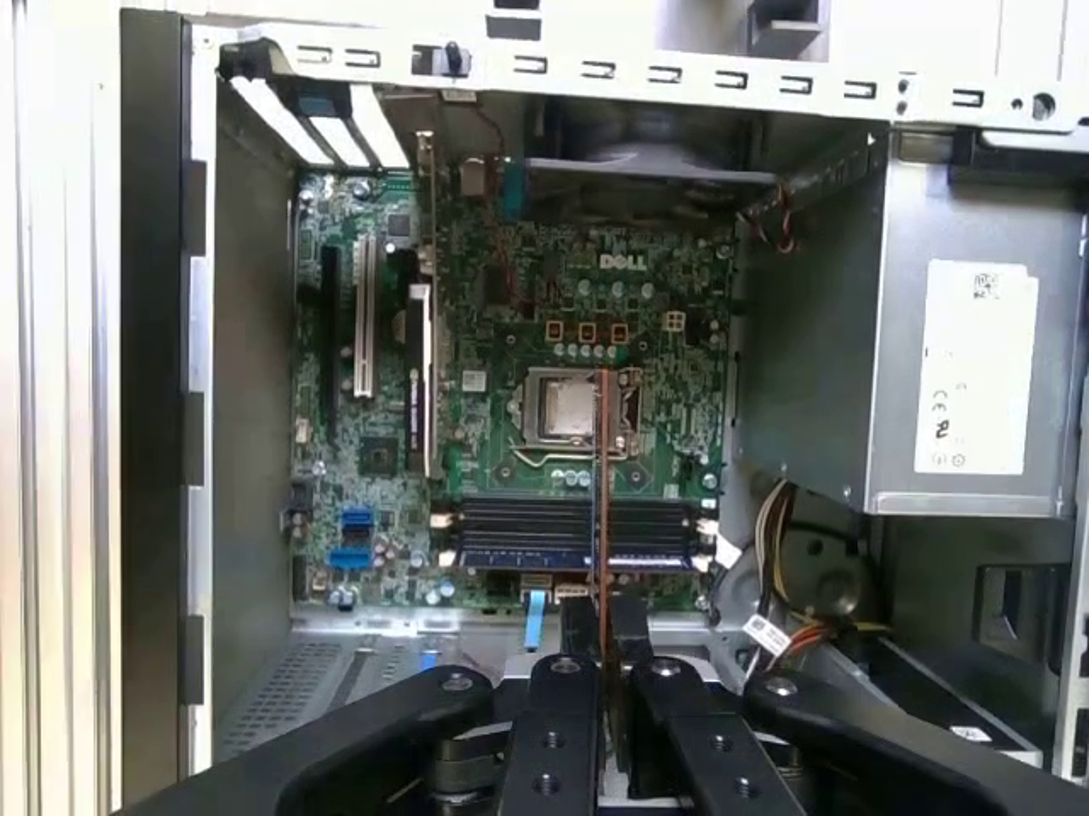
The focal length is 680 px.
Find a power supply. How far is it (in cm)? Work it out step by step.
Pixel: (972, 368)
Opposite edges: (908, 515), (916, 134)
Size in pixels = √((916 − 908)² + (515 − 134)²) = 381 px
Real size ≈ 13.9 cm
Distance from the camera = focal length × real size / size in pixels = 680 × 13.9 / 381 = 24.8 cm
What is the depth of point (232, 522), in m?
0.302
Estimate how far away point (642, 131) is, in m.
0.235
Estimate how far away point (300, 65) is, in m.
0.212
